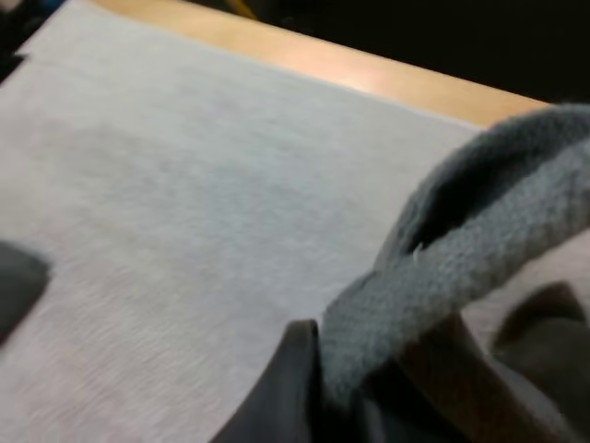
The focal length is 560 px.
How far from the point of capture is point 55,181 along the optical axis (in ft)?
1.920

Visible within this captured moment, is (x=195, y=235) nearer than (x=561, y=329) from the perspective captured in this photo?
No

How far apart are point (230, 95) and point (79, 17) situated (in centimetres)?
25.3

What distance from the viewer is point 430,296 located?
0.088 m

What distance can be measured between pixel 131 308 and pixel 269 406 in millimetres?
449

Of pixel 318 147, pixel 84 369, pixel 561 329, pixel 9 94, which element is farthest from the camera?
pixel 9 94

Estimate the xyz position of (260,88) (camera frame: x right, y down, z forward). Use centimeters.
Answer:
(-4.4, -15.4, 60.9)

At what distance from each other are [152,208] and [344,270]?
7.96 inches

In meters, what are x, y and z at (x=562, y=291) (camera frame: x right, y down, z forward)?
(0.200, 0.047, 0.433)

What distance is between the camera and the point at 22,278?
1.649 ft

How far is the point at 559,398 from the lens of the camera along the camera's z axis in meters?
0.384

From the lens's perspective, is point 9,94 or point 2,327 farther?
point 9,94

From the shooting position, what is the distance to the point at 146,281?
1.679 feet

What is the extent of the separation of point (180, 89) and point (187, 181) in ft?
0.415

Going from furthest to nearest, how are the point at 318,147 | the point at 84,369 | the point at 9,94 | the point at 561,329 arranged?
the point at 9,94 > the point at 318,147 > the point at 84,369 > the point at 561,329

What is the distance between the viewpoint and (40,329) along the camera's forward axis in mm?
502

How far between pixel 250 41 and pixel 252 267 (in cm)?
28.8

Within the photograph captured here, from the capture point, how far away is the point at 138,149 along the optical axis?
59.2 centimetres

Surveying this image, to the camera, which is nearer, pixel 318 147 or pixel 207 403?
pixel 207 403

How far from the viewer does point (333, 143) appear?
1.835 ft

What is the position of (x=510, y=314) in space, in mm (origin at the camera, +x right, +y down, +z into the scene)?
(163, 66, 442)

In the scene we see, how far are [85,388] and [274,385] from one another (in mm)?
436

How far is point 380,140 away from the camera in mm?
552
